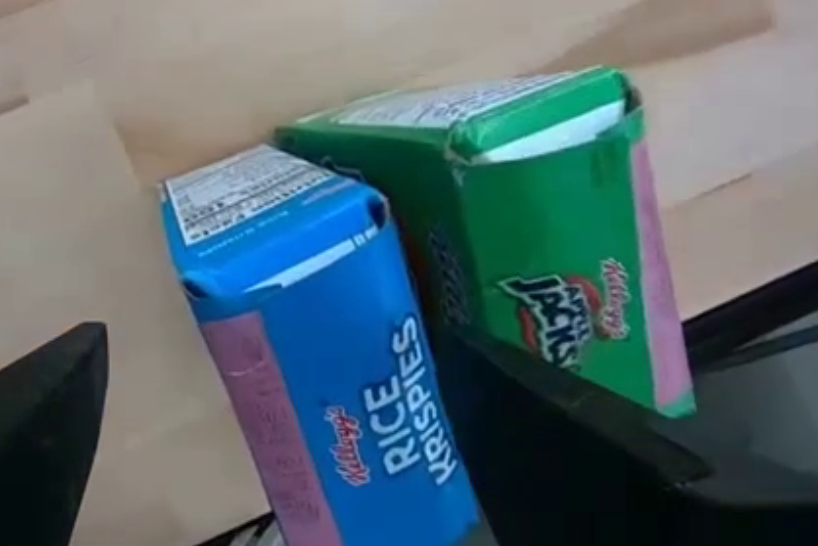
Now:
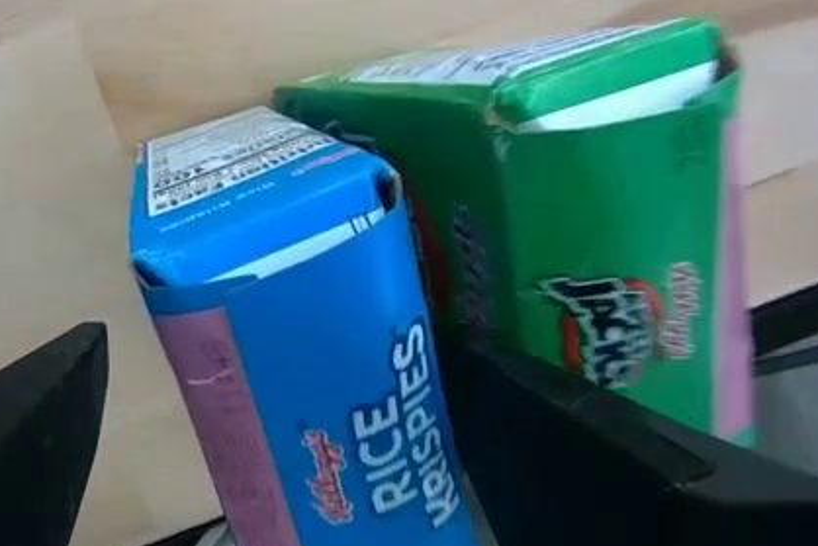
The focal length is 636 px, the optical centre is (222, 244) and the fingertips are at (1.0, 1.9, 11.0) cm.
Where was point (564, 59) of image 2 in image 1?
[503, 105]
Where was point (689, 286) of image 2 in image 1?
[618, 278]
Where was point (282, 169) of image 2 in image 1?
[293, 200]
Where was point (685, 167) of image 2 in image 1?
[603, 184]
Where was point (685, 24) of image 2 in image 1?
[599, 71]
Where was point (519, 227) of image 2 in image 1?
[478, 239]
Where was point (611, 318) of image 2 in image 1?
[558, 307]
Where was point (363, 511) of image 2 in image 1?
[377, 473]
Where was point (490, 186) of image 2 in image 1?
[454, 207]
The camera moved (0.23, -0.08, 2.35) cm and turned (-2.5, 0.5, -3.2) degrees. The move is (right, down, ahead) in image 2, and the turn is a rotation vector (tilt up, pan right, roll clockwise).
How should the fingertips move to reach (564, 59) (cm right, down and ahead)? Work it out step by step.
Same point in image 1: (503, 105)
Lens distortion: small
With the camera's turn undone = (503, 105) rotated by (2.5, -0.5, 3.2) degrees = (507, 92)
Shift in x = 507 - 564 = -57 px
Pixels from centre = 507 - 222 = 285 px
Depth = (focal length × move right - pixels from centre × move ahead) / shift = (636 × 0.23 - 285 × 2.35) / (-57) = (146.28 - 669.75) / (-57) = -523.47 / (-57) = 9.2 cm
Right of the camera = (x - centre x) × depth / focal length = (564 - 222) × 9.2 / 636 = 4.9 cm
Down from the camera = (y - centre y) × depth / focal length = (59 - 244) × 9.2 / 636 = -2.7 cm
From the fingertips = (right, down, depth) - fingertips = (4.9, -2.7, 9.2) - (1.0, 1.9, 11.0) = (3.9, -4.6, -1.8) cm
Between the fingers? no
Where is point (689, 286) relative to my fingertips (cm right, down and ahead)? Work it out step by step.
Same point in image 1: (618, 278)
Lens distortion: small
With the camera's turn undone = (618, 278) rotated by (2.5, -0.5, 3.2) degrees = (608, 272)
Shift in x = 608 - 689 = -81 px
Pixels from centre = 608 - 222 = 386 px
Depth = (focal length × move right - pixels from centre × move ahead) / shift = (636 × 0.23 - 386 × 2.35) / (-81) = (146.28 - 907.1) / (-81) = -760.82 / (-81) = 9.4 cm
Right of the camera = (x - centre x) × depth / focal length = (689 - 222) × 9.4 / 636 = 6.9 cm
Down from the camera = (y - centre y) × depth / focal length = (286 - 244) × 9.4 / 636 = 0.6 cm
From the fingertips = (right, down, depth) - fingertips = (6.9, 0.6, 9.4) - (1.0, 1.9, 11.0) = (5.9, -1.3, -1.6) cm
Between the fingers? no
